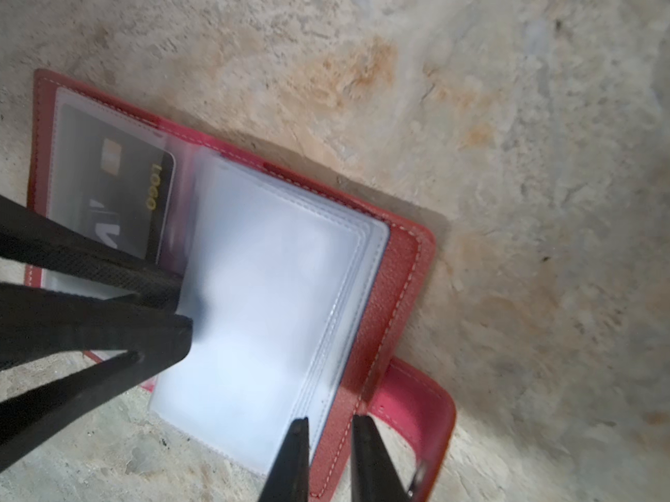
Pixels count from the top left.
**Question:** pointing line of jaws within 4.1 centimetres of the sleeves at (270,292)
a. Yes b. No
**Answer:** a

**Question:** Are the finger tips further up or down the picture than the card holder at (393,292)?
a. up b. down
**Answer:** b

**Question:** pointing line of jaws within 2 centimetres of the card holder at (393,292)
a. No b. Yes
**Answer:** a

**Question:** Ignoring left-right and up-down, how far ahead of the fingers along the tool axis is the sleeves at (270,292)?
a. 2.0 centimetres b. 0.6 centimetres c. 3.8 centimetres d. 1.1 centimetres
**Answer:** c

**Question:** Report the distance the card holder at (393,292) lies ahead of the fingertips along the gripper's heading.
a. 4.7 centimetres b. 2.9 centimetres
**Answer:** b

